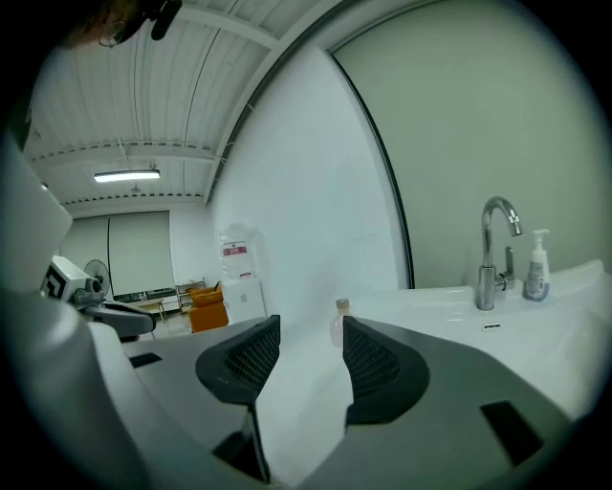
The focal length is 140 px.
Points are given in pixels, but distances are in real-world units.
The estimated distance from the spot at [366, 122] to the spot at [237, 259] is 50.1 inches.
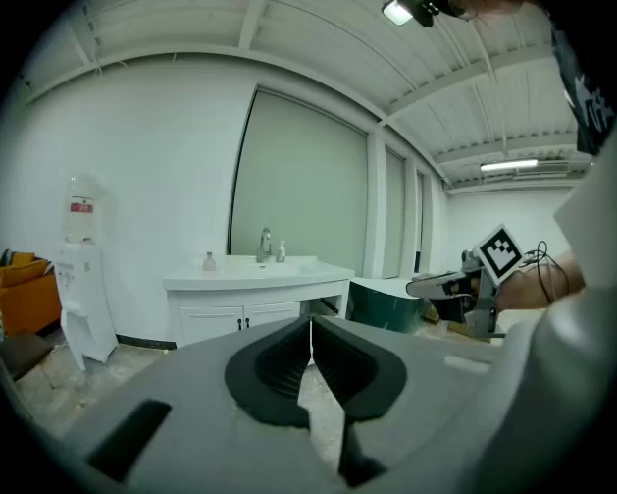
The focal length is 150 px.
The estimated distance from the spot at [284, 150] to the small bottle near [210, 261] is 48.0 inches.
